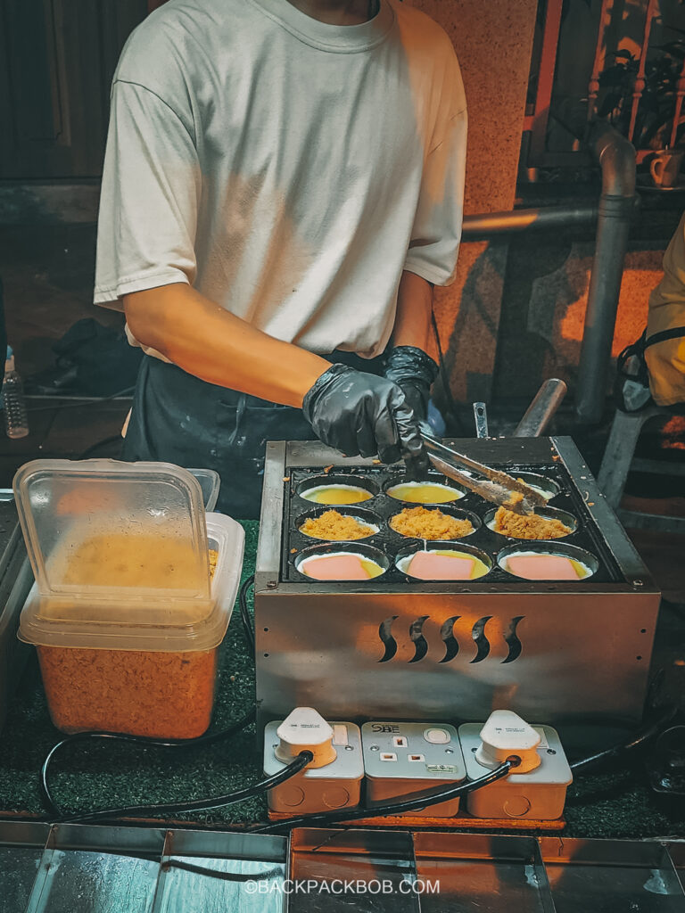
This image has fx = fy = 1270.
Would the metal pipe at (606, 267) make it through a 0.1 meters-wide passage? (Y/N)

Y.

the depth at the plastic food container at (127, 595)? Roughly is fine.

~117 centimeters.

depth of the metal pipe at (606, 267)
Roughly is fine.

~276 centimeters.

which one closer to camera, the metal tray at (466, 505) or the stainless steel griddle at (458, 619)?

The stainless steel griddle.

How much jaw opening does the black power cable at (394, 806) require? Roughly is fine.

~1 centimeter.

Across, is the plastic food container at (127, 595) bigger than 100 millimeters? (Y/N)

Y.

